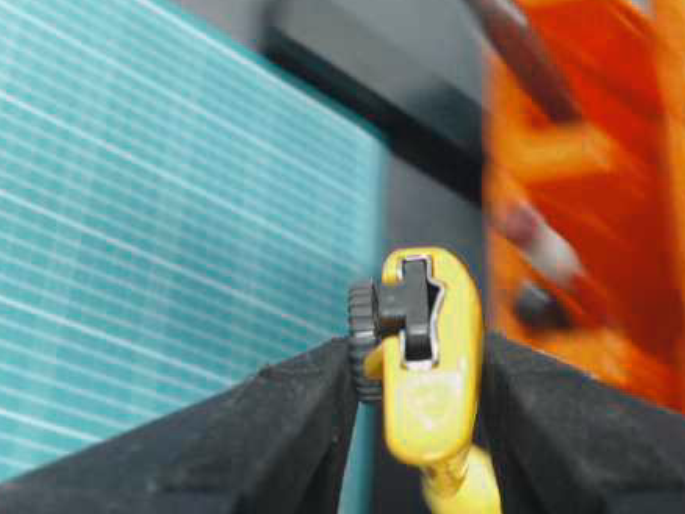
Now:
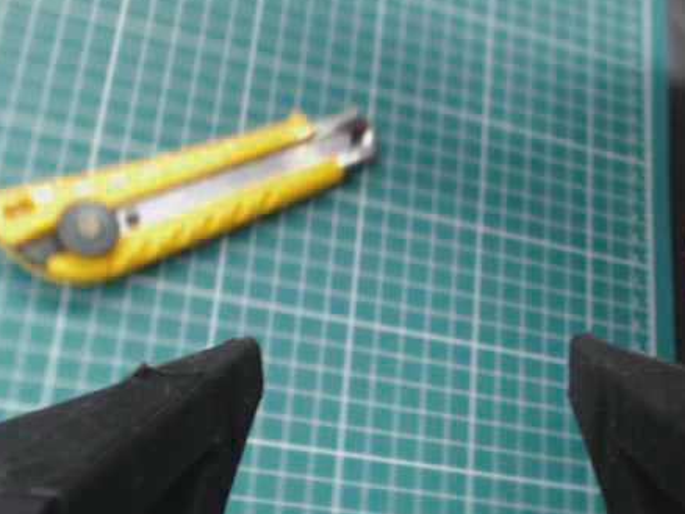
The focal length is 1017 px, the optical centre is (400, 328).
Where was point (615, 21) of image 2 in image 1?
[336, 225]
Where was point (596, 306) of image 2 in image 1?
hidden
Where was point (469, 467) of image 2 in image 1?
out of view
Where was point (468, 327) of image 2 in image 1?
hidden
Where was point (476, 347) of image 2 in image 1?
hidden
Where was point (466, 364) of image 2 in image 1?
hidden
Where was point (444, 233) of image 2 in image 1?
[198, 382]
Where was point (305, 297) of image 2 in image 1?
[87, 424]
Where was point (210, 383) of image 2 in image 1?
on the gripper
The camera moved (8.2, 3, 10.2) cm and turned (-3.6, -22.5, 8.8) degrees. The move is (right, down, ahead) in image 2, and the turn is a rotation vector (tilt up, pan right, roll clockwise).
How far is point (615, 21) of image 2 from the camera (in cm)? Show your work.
In image 1: (336, 225)
Lens distortion: small
Corrected for the turn = (336, 225) rotated by (3.6, 22.5, -8.8) degrees = (726, 132)
Disparity in x = 726 - 615 = 111 px
Pixels from centre = 726 - 400 = 326 px
Depth = (focal length * move right - pixels from centre * move ahead) / disparity = (1017 * 8.2 - 326 * 10.2) / 111 = (8339.4 - 3325.2) / 111 = 5014.2 / 111 = 45.2 cm
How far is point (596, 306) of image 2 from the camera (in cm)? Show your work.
In image 1: hidden, so can't triangulate
Estimated depth ~ 39.9 cm
